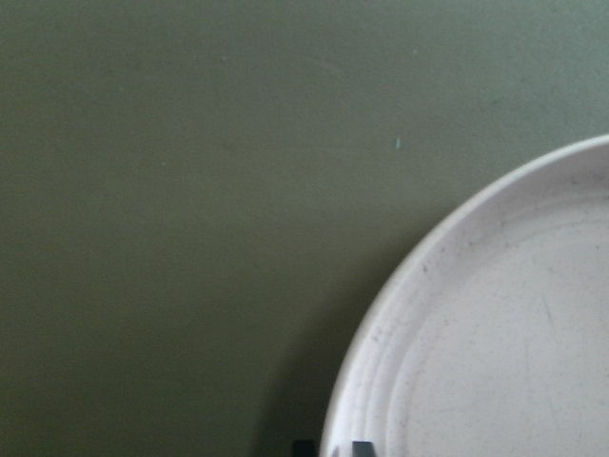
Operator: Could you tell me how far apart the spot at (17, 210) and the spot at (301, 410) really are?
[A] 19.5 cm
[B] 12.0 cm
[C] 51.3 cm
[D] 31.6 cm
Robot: [B] 12.0 cm
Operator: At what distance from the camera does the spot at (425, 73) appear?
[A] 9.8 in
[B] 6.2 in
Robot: [B] 6.2 in
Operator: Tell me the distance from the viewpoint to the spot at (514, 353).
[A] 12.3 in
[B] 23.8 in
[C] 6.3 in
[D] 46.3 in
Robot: [C] 6.3 in
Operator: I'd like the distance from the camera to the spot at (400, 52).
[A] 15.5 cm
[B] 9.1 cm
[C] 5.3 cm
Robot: [A] 15.5 cm
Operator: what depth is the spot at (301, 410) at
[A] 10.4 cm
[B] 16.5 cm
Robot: [B] 16.5 cm
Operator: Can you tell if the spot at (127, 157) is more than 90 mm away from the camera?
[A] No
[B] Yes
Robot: [B] Yes
